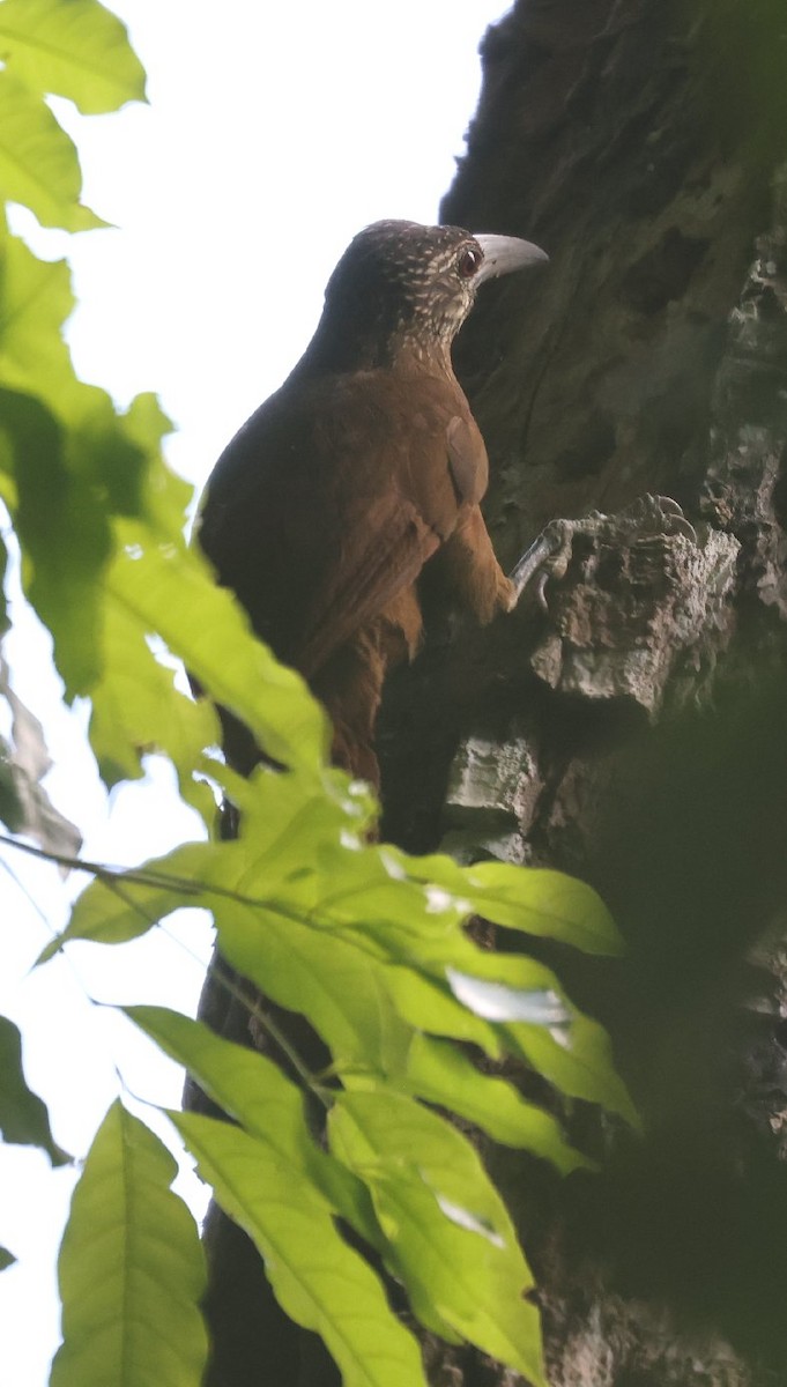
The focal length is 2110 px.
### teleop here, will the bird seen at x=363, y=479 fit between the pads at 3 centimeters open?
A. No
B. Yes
A

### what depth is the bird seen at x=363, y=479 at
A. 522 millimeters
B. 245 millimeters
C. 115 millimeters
A

